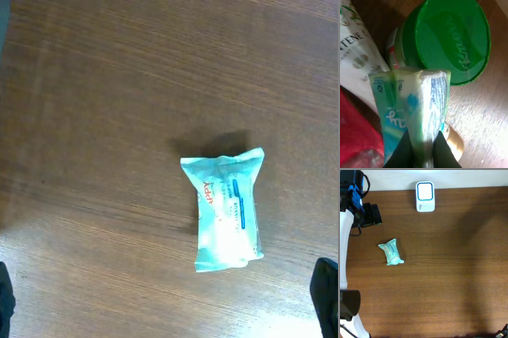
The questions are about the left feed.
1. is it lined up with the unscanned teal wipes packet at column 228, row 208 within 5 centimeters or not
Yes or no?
no
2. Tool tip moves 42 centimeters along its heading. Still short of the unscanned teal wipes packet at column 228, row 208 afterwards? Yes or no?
no
